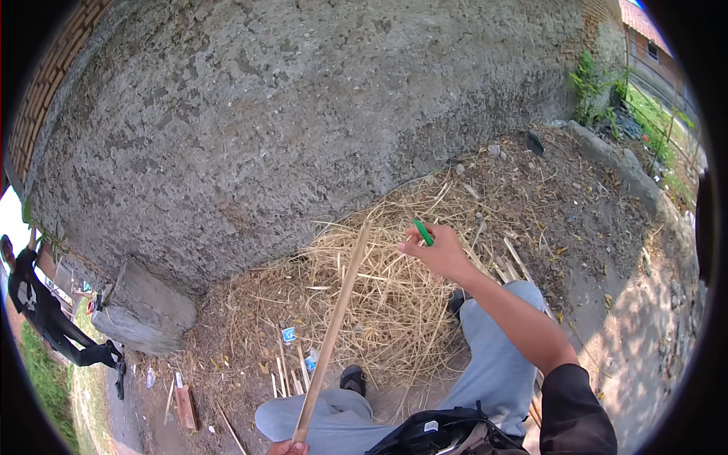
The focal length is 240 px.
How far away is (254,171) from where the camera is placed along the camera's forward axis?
84.1 centimetres

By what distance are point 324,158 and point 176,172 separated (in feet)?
2.017

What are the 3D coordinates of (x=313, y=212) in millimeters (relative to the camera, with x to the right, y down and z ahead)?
(-199, -71, 1090)

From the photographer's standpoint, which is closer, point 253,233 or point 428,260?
point 428,260

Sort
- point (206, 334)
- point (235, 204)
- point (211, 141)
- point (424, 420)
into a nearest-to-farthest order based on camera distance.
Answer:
point (424, 420) → point (211, 141) → point (235, 204) → point (206, 334)

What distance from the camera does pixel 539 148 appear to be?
105.1 centimetres

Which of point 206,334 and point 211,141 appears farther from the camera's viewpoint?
point 206,334

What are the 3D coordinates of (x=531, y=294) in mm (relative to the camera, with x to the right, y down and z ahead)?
(328, 124, 336)

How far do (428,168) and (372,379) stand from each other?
1.028 meters

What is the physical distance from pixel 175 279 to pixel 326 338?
1.154m

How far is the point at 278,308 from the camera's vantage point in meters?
1.018

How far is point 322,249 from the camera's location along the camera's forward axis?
3.265 feet

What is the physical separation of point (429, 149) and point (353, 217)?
512 mm

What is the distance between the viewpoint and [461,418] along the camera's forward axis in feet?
0.877

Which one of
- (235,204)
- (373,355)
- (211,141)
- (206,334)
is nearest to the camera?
(211,141)

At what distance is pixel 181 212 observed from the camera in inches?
31.35

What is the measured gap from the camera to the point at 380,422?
627 mm

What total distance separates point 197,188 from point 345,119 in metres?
0.653

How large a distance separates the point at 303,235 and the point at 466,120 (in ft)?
3.401

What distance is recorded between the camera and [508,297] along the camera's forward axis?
0.985ft

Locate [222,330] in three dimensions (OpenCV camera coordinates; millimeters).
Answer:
(-705, 541, 998)

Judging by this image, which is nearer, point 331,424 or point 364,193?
point 331,424

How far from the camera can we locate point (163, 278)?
0.945m
